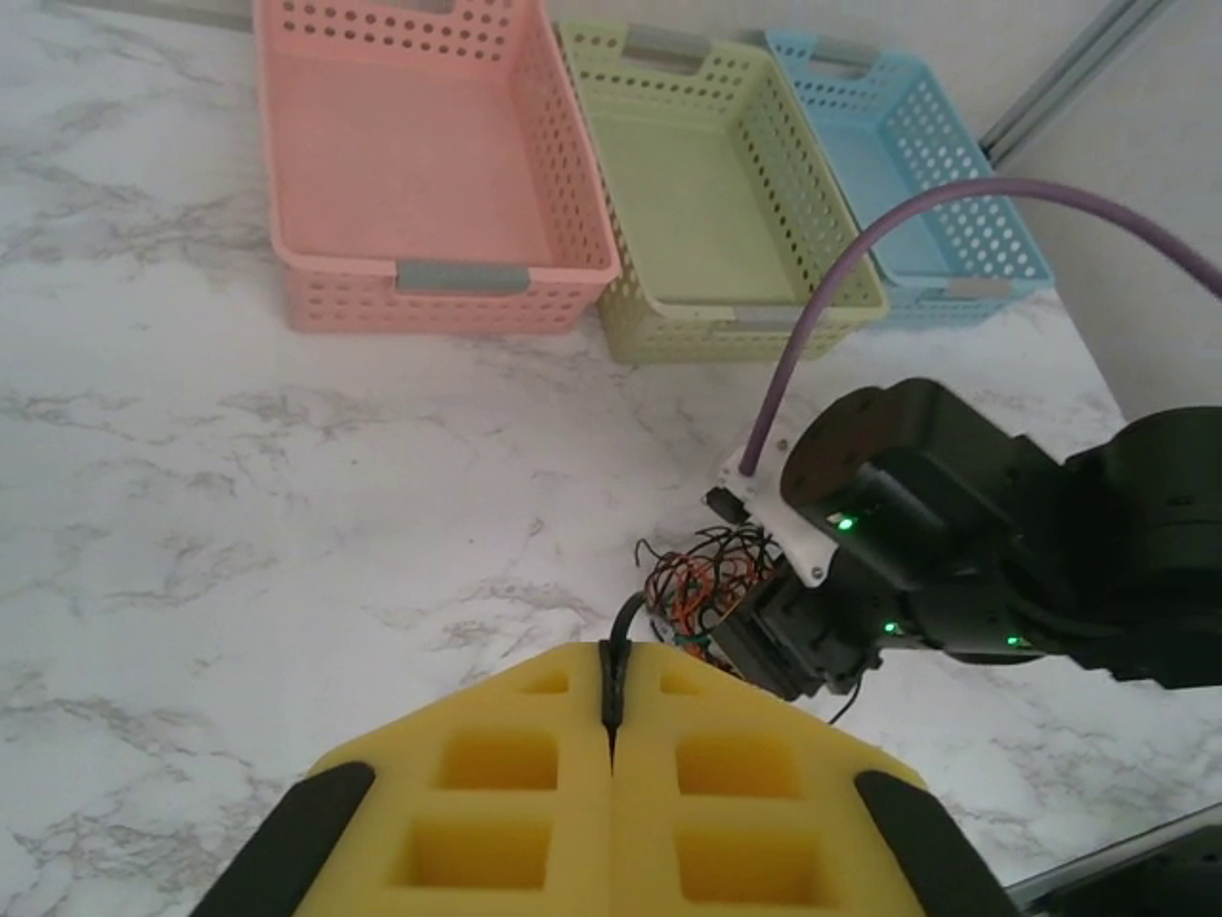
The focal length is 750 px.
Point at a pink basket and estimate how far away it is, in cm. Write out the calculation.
Location: (440, 205)
Edge pixels: (270, 166), (594, 166)
Size in pixels = 594 - 270 = 324 px
True size: about 23.0 cm
Depth = focal length * true size / size in pixels = 750 * 23.0 / 324 = 53.2 cm
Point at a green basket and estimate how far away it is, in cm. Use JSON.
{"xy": [732, 220], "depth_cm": 66.9}
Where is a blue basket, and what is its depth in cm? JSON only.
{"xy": [892, 134], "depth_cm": 79.9}
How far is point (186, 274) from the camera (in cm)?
46.9
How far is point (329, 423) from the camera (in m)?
0.459
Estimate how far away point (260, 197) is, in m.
0.513
